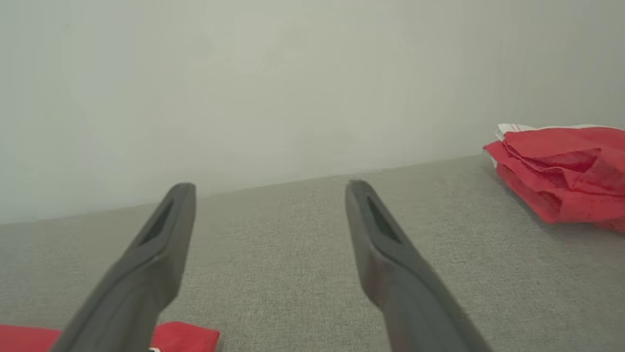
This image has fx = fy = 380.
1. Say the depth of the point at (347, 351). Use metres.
About 0.224 metres.
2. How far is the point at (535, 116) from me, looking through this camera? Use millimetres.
Estimated at 588 millimetres.
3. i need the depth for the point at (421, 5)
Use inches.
The point at (421, 5) sits about 20.8 inches away.
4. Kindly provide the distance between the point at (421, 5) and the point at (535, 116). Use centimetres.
Straight line: 24.2 centimetres.
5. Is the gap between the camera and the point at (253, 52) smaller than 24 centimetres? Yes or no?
No
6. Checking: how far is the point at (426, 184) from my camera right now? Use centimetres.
I'd estimate 39.9 centimetres.
